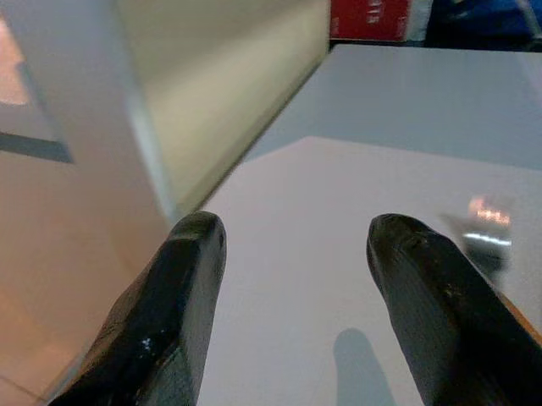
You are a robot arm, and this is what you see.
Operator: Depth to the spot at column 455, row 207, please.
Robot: 254 millimeters
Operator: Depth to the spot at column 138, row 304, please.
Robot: 61 millimeters
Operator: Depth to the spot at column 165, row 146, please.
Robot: 283 millimeters
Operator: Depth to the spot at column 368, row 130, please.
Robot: 364 millimeters
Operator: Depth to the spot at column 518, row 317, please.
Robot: 59 millimeters
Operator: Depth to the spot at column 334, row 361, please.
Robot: 174 millimeters
